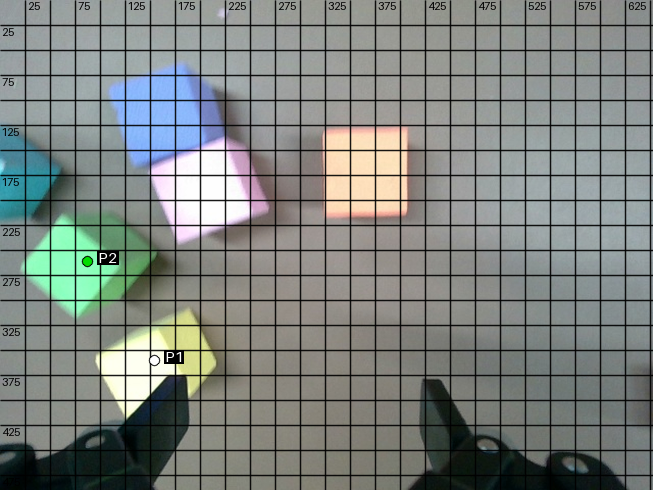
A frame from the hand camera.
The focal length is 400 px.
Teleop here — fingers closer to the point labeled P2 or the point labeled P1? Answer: the point labeled P1
